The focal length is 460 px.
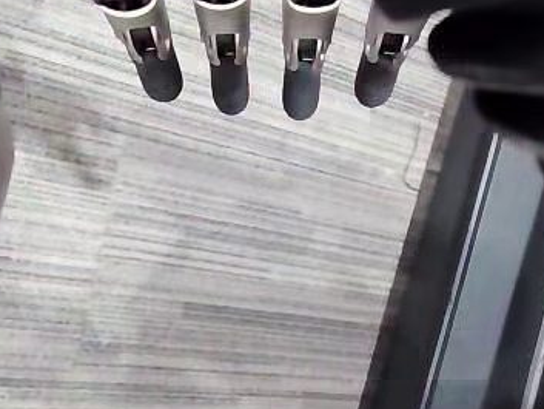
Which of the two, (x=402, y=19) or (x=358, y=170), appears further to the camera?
(x=358, y=170)

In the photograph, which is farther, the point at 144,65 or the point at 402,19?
the point at 144,65

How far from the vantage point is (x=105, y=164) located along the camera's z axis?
596mm

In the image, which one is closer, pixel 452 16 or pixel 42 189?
pixel 452 16

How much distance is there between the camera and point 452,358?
646 mm

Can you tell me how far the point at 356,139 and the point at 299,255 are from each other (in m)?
0.198

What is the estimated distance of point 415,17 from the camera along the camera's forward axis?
0.076 meters

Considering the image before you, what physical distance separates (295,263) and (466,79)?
0.644 metres

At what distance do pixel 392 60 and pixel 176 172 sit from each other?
1.681ft

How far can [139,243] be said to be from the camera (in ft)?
2.051

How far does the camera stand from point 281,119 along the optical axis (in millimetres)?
674

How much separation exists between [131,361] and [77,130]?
1.033 ft

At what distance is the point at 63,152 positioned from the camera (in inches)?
22.73

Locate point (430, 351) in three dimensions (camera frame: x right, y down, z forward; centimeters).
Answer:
(23.2, 21.3, 66.9)

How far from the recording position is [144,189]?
0.617 metres

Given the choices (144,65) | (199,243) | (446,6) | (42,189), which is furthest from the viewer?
(199,243)

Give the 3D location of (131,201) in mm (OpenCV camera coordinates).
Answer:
(-180, -4, 613)

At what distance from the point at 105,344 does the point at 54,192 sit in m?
0.212

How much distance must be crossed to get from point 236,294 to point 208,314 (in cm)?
4.9

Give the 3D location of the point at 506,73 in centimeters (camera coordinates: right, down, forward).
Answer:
(3.4, -1.9, 6.8)

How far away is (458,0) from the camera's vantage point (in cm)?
6.5

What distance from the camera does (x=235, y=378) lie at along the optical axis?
27.59 inches

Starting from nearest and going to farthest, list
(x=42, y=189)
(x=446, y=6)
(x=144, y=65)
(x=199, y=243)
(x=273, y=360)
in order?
1. (x=446, y=6)
2. (x=144, y=65)
3. (x=42, y=189)
4. (x=199, y=243)
5. (x=273, y=360)
